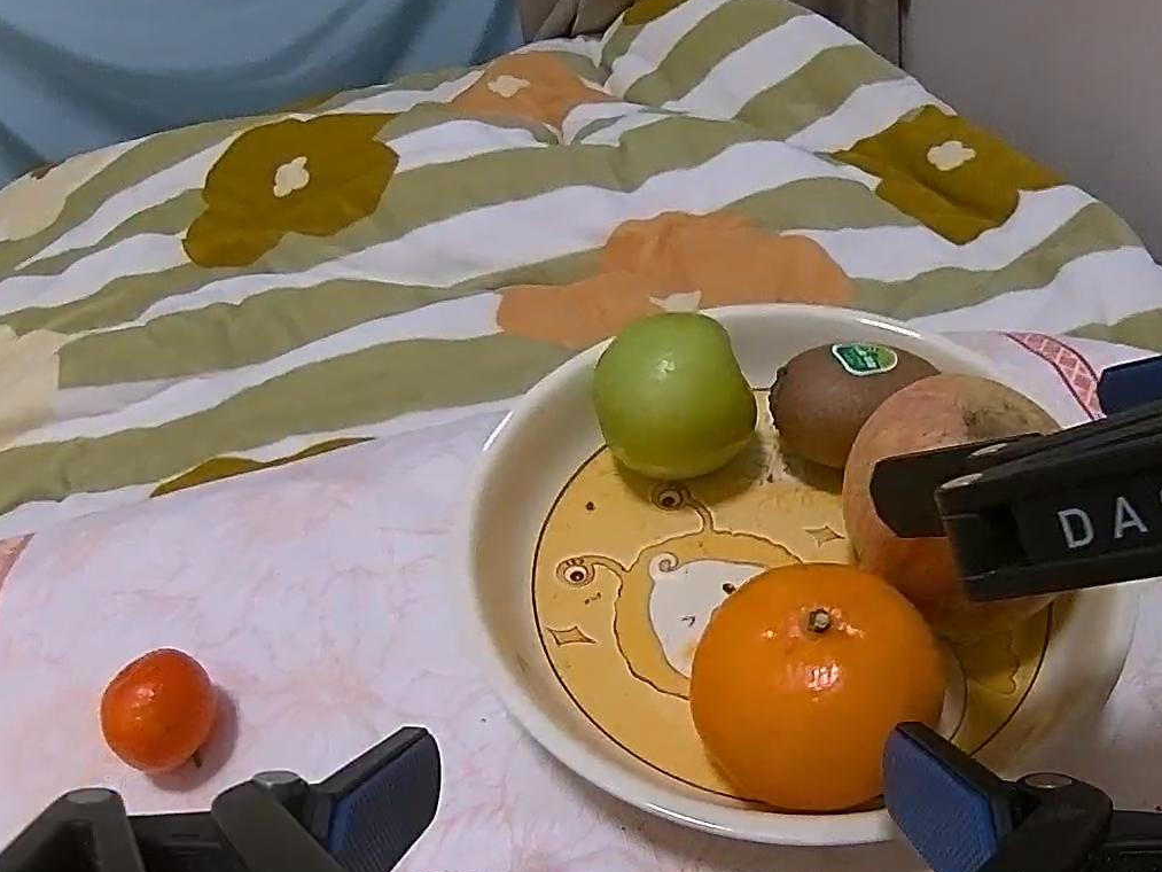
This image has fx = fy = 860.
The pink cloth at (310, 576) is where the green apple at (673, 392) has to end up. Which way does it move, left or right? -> left
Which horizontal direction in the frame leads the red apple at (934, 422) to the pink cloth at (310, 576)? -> left
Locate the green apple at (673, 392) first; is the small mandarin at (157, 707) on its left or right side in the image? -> left
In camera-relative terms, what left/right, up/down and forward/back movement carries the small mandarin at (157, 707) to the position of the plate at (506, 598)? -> 0.100 metres to the right, 0.031 metres up, 0.031 metres forward
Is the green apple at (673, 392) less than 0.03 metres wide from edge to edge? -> no
